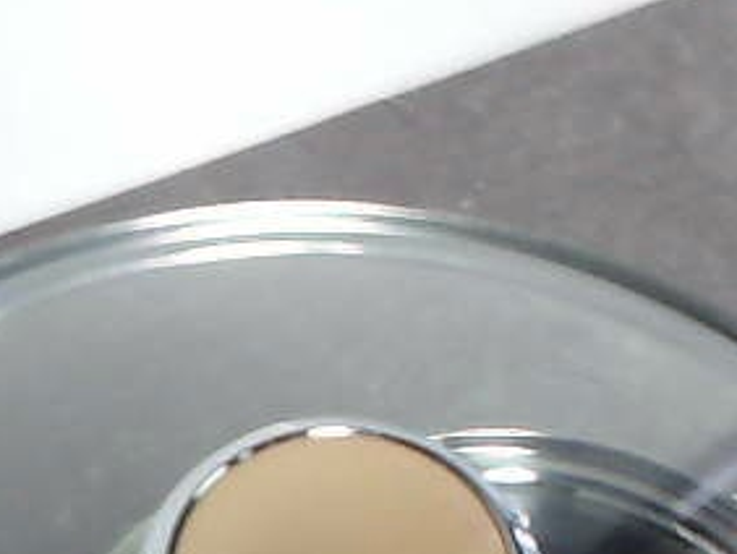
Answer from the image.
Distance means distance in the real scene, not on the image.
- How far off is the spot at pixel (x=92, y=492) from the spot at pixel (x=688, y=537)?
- 0.107 m
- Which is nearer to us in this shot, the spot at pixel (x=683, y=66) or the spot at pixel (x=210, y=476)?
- the spot at pixel (x=210, y=476)
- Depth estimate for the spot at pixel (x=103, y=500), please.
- 0.215 m
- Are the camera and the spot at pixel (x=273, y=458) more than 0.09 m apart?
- yep
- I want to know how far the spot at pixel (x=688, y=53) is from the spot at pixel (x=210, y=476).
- 0.846 m
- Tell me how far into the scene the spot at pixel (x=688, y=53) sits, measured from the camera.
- 0.913 m
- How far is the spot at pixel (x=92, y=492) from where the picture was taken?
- 0.215 m
